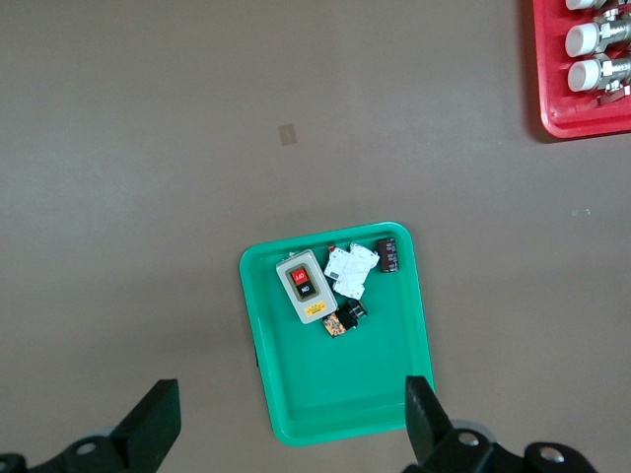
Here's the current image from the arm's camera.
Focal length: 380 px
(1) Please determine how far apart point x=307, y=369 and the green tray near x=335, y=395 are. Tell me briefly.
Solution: 0.066 m
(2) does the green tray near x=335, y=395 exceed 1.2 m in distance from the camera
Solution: No.
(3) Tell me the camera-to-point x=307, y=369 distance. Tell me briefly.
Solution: Roughly 0.623 m from the viewpoint.
